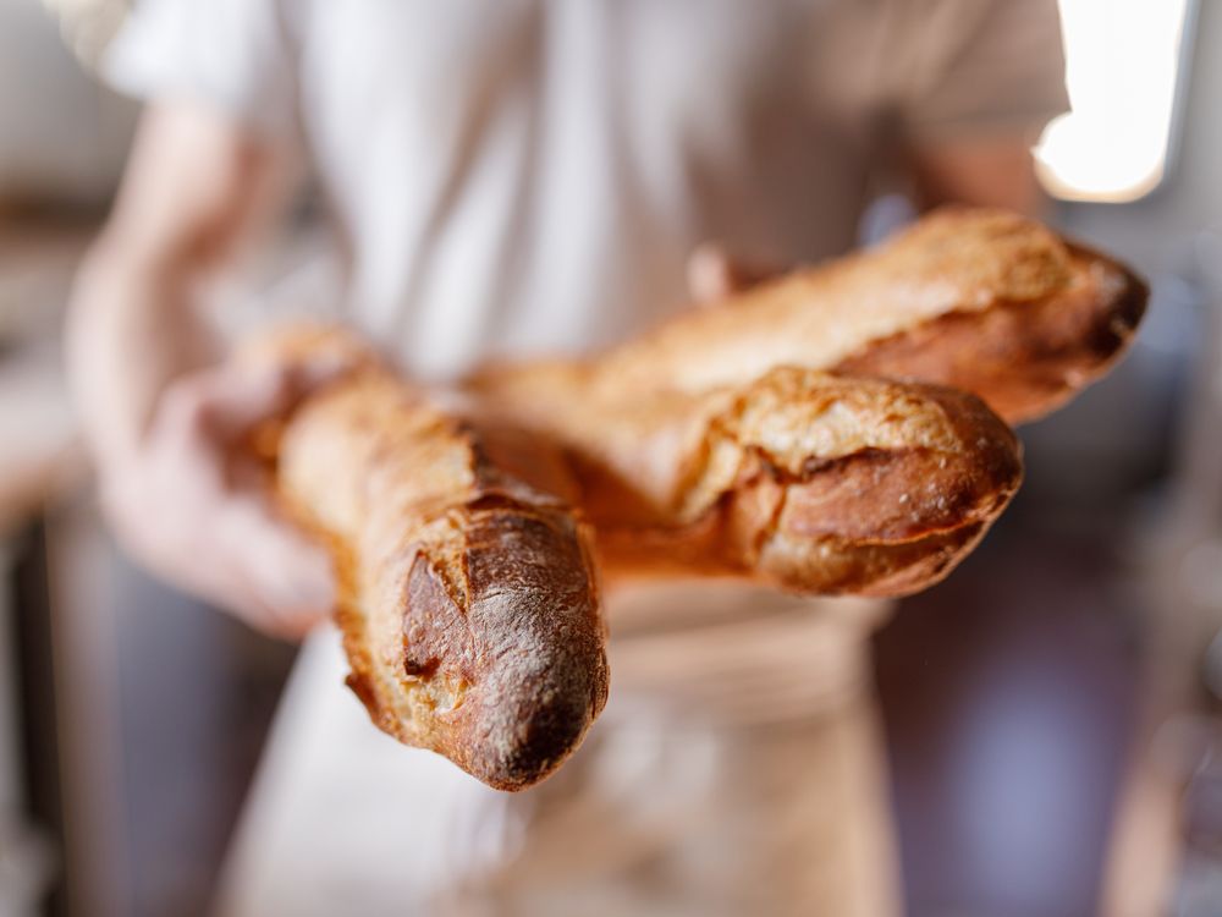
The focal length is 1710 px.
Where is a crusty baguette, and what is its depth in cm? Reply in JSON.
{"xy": [909, 317], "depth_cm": 60.8}
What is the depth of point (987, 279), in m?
0.596
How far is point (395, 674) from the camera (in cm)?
50.2
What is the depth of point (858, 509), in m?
0.540
